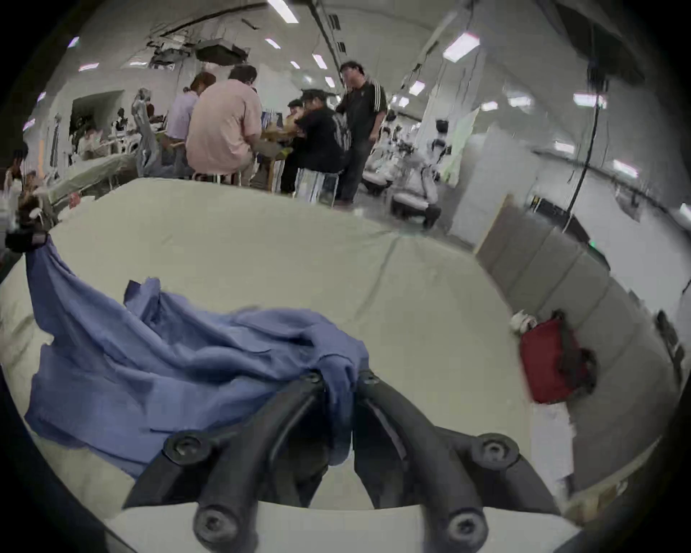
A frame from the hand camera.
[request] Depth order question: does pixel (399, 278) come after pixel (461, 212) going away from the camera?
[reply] No.
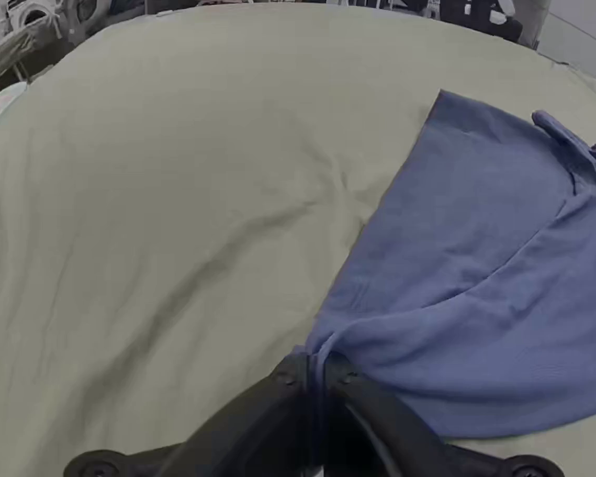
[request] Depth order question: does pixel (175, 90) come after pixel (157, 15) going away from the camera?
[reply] No.
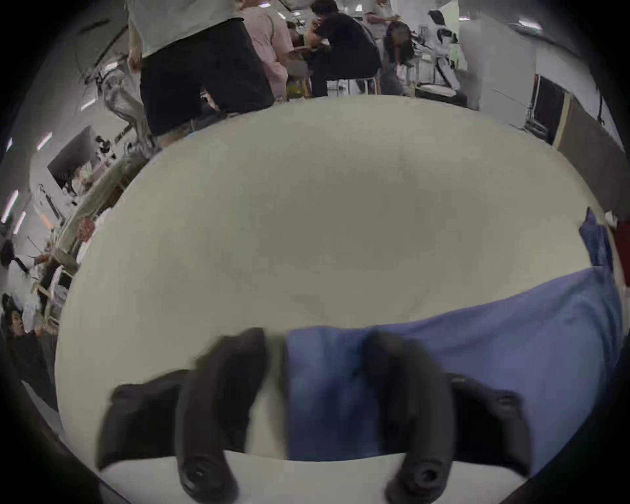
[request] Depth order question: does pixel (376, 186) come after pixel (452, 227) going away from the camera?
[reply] Yes.
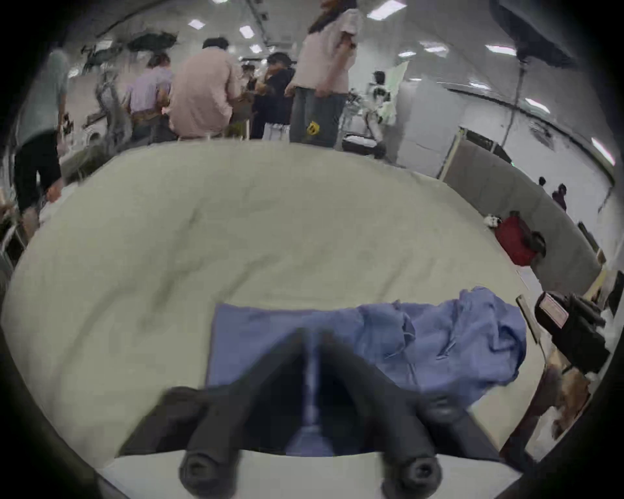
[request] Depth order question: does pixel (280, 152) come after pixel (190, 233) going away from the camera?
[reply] Yes.
